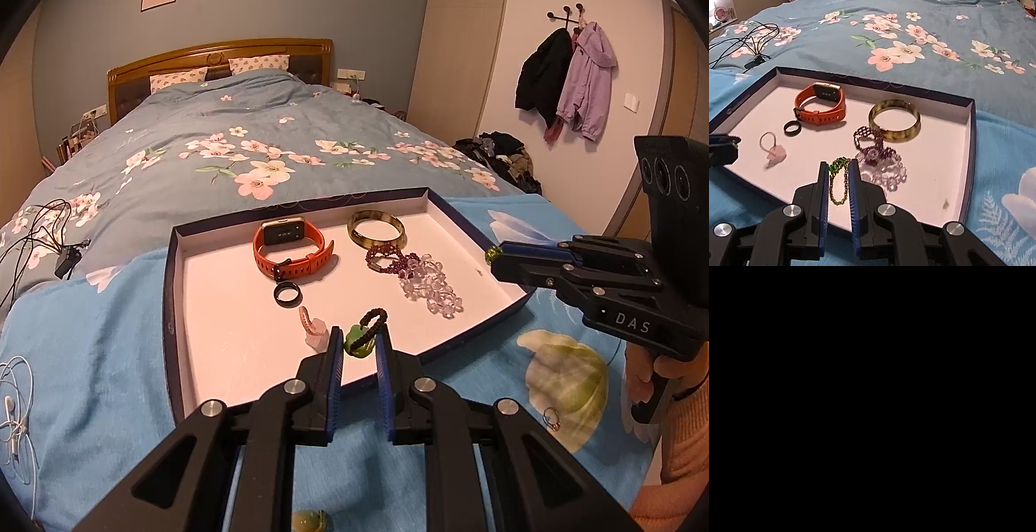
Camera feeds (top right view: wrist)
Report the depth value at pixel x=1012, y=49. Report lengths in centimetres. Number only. 66.2
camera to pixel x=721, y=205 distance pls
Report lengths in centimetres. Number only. 18.4
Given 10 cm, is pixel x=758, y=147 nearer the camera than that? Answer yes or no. no
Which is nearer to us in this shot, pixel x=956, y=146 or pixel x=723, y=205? pixel x=723, y=205
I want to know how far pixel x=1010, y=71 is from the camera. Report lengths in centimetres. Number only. 53.1
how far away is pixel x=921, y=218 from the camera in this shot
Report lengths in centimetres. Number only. 18.3
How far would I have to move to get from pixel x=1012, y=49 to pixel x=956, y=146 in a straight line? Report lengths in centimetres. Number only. 67.8
